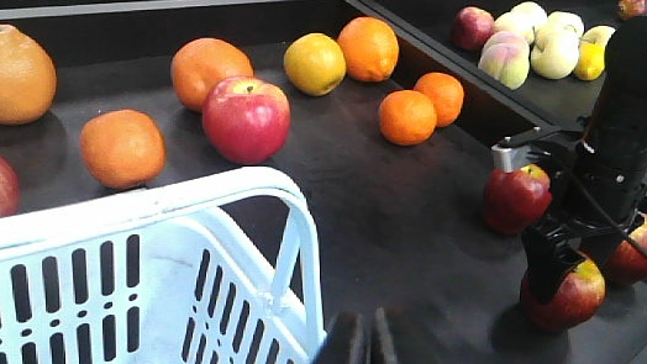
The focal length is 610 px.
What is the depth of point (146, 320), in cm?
43.1
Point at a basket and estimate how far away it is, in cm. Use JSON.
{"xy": [150, 337], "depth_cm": 44.0}
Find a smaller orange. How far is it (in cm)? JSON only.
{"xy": [406, 114], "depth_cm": 76.2}
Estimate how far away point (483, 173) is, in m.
0.801
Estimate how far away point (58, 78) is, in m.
0.731
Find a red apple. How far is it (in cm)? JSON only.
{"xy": [245, 109], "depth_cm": 63.5}
